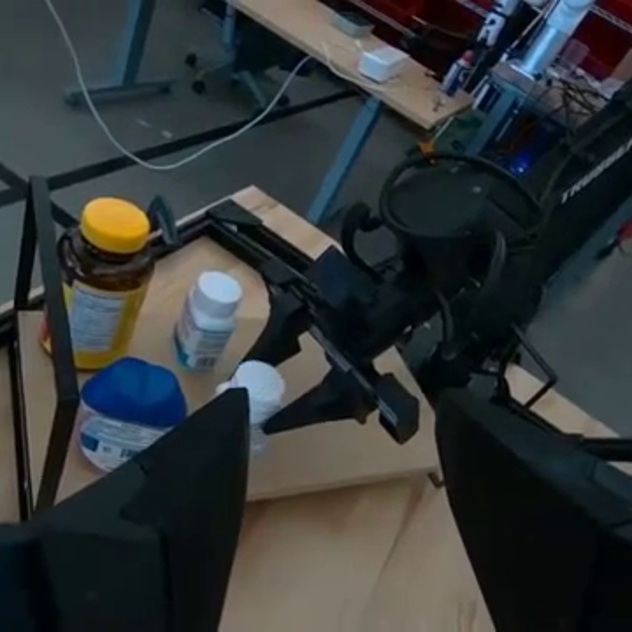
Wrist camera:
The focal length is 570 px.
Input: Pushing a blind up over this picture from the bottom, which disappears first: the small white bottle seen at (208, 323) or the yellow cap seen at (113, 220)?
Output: the small white bottle
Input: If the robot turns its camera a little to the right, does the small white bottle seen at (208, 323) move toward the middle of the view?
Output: no
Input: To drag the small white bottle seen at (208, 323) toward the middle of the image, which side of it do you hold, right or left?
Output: right
